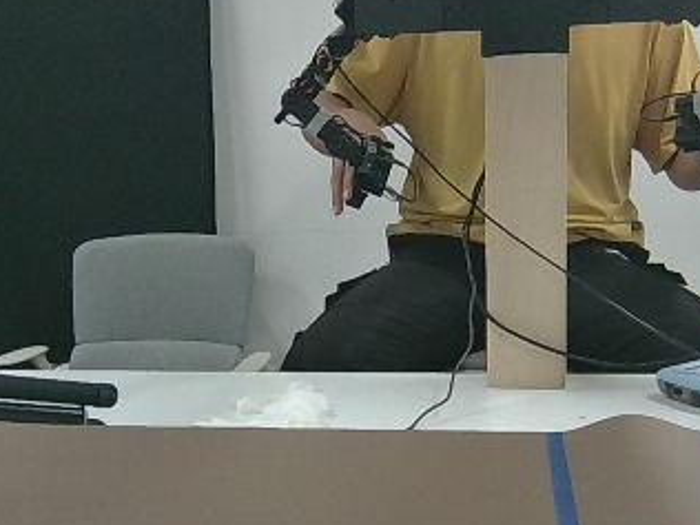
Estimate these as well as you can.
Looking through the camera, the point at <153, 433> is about 0.66 m away.
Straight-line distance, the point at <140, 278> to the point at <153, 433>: 1.72 m.
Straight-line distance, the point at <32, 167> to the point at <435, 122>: 1.25 m.
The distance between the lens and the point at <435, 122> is 1.65 m.
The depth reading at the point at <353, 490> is 0.54 m.
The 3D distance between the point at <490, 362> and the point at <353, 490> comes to 0.73 m.
